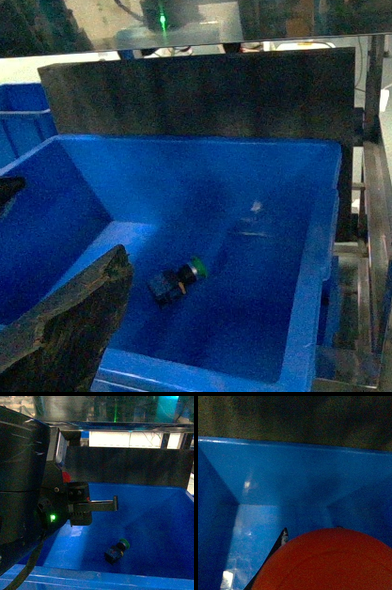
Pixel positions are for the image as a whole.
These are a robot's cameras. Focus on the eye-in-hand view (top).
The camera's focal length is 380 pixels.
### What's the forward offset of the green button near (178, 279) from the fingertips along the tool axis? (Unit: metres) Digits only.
0.286

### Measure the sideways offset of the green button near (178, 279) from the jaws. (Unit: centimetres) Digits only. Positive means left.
10.8

